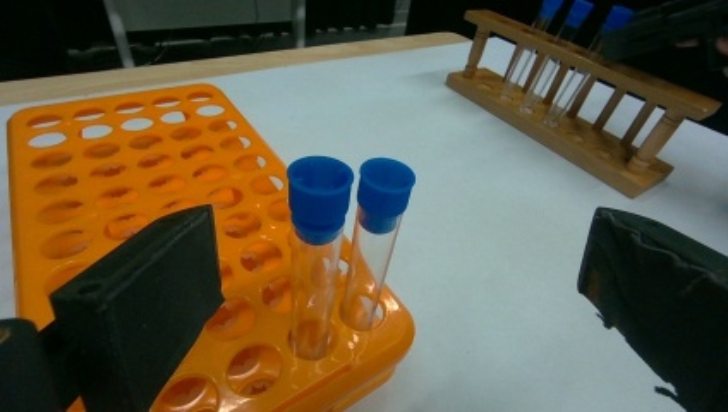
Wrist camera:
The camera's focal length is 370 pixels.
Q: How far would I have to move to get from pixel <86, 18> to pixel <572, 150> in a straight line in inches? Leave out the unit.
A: 84.3
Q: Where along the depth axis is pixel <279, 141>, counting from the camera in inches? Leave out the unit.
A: 12.6
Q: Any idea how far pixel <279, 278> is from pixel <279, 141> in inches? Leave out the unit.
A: 7.4
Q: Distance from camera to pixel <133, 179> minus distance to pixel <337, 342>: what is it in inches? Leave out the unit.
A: 2.1
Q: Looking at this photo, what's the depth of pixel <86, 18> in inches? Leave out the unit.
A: 66.5
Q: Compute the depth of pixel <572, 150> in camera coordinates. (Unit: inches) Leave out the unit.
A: 13.9
